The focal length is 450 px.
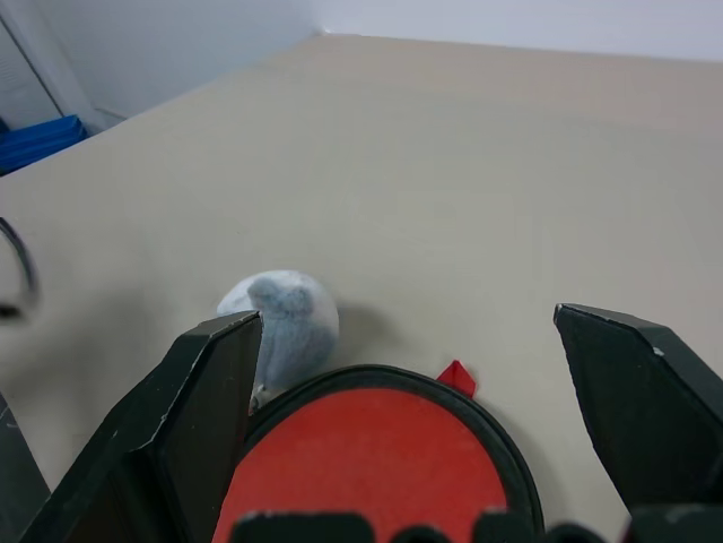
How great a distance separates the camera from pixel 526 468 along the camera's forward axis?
8.19 inches

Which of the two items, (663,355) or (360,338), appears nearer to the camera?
(663,355)

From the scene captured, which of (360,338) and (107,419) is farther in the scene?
(360,338)

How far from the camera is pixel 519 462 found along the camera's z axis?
0.690 ft

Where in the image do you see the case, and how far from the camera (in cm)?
(373,463), 22.5 cm

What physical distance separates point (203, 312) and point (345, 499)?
7.24 inches

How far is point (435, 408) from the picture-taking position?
0.24 metres

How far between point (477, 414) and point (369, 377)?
0.06 metres

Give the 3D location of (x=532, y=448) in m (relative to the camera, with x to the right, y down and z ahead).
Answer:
(0.090, 0.091, 0.227)

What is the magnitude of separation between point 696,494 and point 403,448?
0.581ft

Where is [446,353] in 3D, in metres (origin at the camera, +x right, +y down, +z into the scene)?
(0.056, 0.052, 0.279)

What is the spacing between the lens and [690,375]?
0.07 metres

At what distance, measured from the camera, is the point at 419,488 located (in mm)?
212

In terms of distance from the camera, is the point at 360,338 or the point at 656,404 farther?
the point at 360,338

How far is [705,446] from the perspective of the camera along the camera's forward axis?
0.06 metres

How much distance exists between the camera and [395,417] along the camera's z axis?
24.0 cm

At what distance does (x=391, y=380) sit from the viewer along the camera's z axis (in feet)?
0.84

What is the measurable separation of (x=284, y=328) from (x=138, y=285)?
0.622 ft
